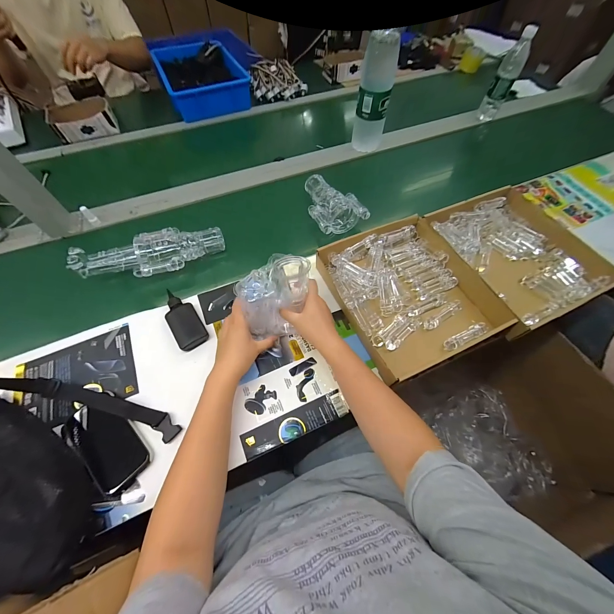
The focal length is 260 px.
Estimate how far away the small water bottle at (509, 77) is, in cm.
87.3
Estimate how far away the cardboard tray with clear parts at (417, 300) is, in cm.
54.5
